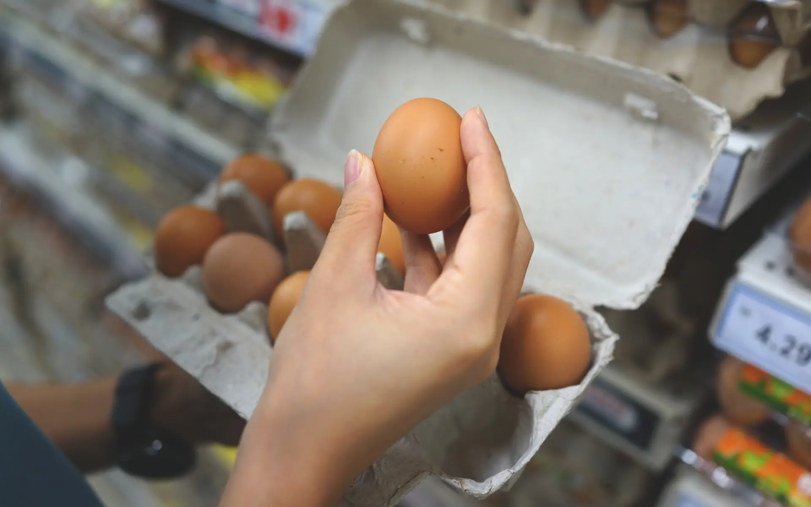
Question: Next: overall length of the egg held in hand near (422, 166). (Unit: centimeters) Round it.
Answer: 6

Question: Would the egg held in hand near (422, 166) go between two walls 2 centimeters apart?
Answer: no

